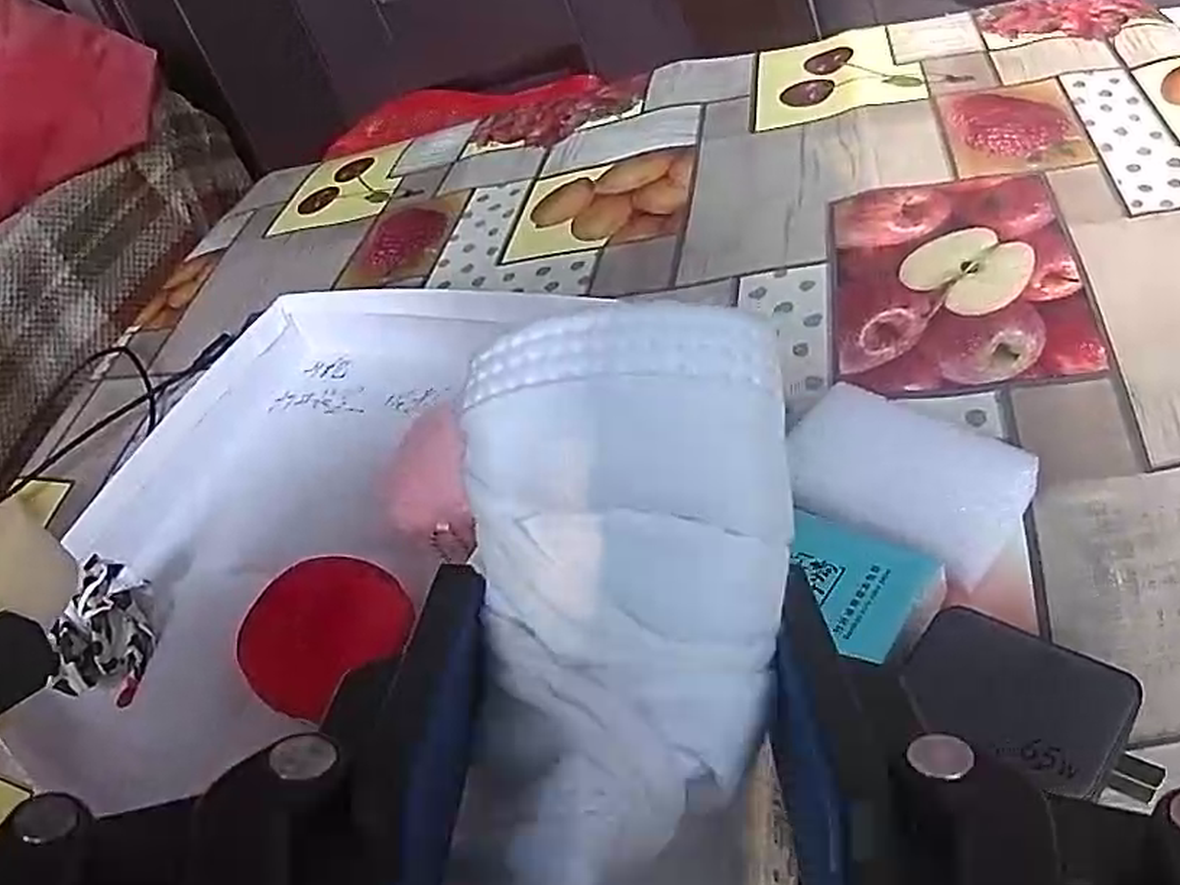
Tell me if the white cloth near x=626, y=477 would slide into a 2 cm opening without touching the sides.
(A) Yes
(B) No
(B) No

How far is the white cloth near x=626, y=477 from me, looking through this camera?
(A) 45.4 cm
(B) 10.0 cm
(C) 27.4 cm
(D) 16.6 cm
(B) 10.0 cm

